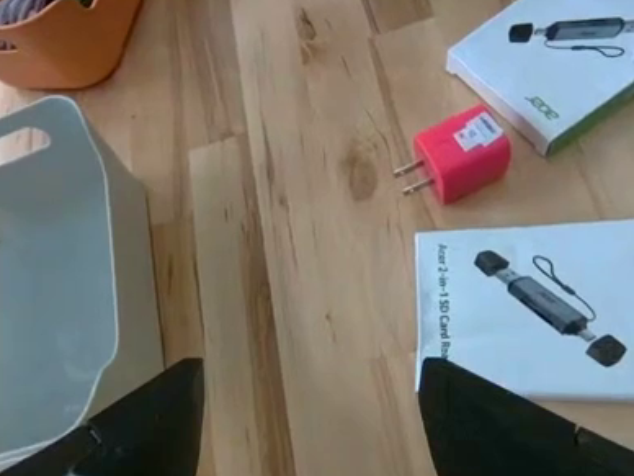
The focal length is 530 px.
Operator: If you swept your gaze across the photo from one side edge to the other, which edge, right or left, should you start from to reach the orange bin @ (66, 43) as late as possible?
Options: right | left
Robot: right
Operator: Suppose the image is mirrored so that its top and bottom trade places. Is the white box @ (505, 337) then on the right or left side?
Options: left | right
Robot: right
